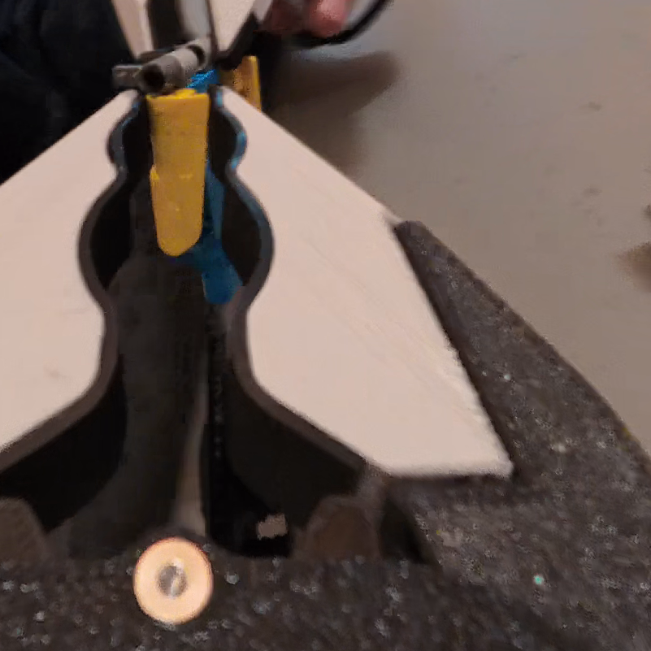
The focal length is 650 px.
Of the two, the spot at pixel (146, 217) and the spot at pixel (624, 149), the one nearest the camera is the spot at pixel (624, 149).
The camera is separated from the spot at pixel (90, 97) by 413 millimetres.
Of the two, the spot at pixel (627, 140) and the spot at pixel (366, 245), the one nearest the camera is the spot at pixel (366, 245).
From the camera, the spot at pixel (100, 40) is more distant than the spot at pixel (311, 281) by 298 millimetres.
